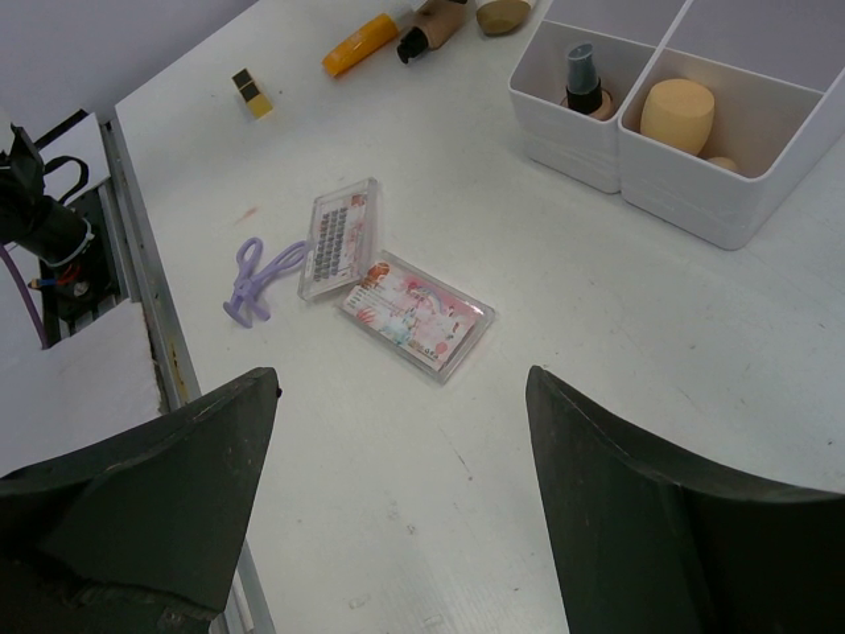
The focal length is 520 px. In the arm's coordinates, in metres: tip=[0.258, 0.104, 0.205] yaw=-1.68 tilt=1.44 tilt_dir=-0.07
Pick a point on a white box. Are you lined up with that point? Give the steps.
White box: at (770, 58)
Where the gripper would land if lowered vertically: (514, 514)
Error right in the picture ≈ 0.194 m
Error up in the picture ≈ 0.245 m
Picture right, in the arm's axes = (cos(yaw), sin(yaw)) = (cos(-1.68), sin(-1.68)) = (-0.109, -0.994)
Picture up, in the arm's axes = (-sin(yaw), cos(yaw)) = (0.994, -0.109)
Move = error right * picture right + error up * picture up = 0.194 * (-0.109, -0.994) + 0.245 * (0.994, -0.109) = (0.222, -0.220) m
Target = tip + move = (0.258, 0.104) + (0.222, -0.220) = (0.480, -0.116) m
Length of the move = sqrt(0.222^2 + (-0.220)^2) = 0.313 m
Lined up (within 0.02 m)? 0.313 >= 0.02, so no
